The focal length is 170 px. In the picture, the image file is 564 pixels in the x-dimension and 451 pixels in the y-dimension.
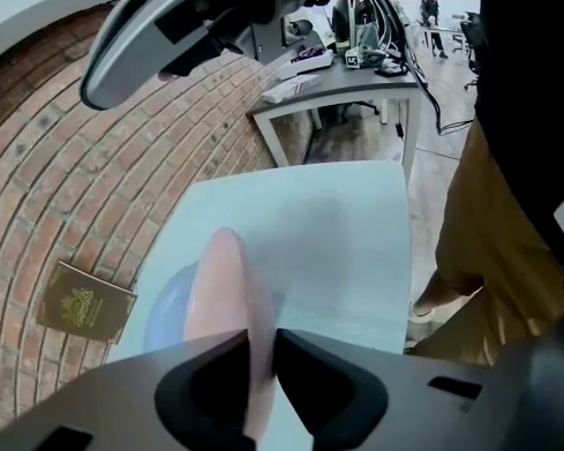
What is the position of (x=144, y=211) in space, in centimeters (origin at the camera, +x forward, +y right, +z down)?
(44.1, -41.3, -5.2)

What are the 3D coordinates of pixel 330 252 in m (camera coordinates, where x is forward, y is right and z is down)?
(0.261, 0.074, 0.039)

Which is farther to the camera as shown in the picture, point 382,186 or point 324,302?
point 382,186

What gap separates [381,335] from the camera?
6.85 inches

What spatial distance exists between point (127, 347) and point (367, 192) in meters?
0.654

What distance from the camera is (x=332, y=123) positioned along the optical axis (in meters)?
1.924

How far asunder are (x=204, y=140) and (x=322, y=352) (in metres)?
0.767

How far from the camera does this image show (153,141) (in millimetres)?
452

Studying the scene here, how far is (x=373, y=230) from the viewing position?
0.840 feet

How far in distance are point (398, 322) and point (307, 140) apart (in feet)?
5.905

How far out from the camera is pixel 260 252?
306mm

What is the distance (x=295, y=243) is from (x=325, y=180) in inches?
5.90

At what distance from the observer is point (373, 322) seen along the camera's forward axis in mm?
186

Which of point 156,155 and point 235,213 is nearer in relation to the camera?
point 235,213

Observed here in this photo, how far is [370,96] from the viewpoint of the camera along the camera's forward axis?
0.623 meters

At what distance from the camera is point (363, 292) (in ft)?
0.693

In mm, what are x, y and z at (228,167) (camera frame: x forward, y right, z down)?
(766, -238, -268)

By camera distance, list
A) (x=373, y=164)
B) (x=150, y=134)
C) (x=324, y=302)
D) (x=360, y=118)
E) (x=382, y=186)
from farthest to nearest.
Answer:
(x=360, y=118) → (x=150, y=134) → (x=373, y=164) → (x=382, y=186) → (x=324, y=302)

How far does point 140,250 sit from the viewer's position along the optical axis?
426 mm

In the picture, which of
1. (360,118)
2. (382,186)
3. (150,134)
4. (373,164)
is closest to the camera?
(382,186)

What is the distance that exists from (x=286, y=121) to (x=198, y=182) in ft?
3.290

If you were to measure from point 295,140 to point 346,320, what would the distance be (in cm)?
149.9

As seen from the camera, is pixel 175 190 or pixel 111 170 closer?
pixel 111 170
